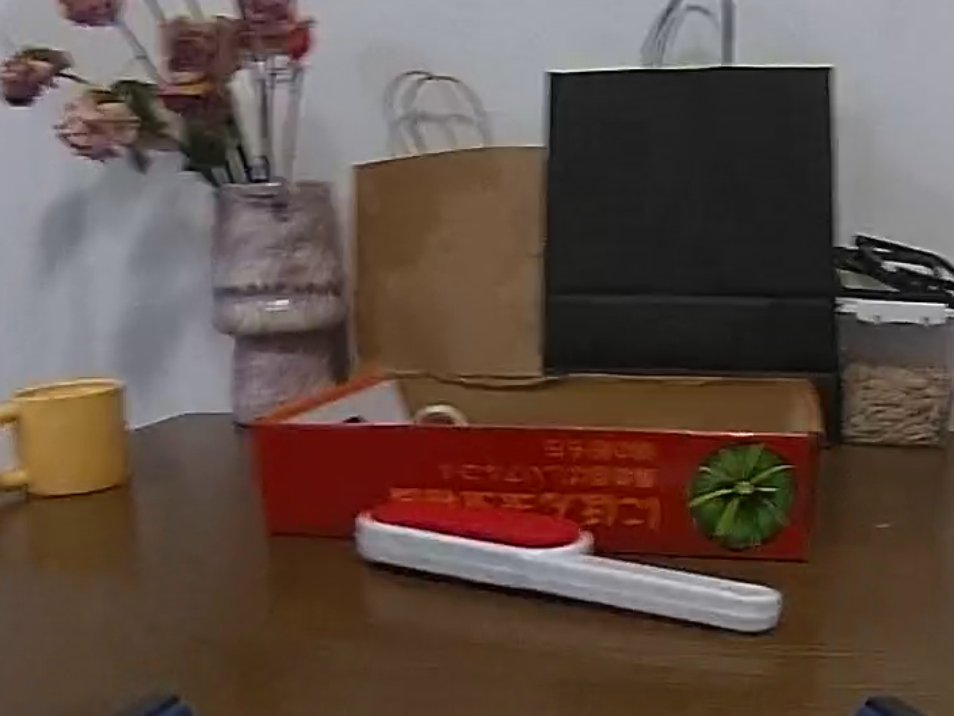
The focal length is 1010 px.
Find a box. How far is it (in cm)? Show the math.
Location: (679, 469)
Edge pixels: (257, 453), (816, 470)
Span in pixels = √((816 - 257)² + (470 - 453)²) = 559 px
True span ≈ 32.6 cm
Depth = focal length · true span / span in pixels = 1010 · 32.6 / 559 = 58.9 cm
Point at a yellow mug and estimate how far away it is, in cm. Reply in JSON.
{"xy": [69, 426], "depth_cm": 71.1}
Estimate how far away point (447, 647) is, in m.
0.440
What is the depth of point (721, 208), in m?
0.829
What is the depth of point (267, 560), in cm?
56.4
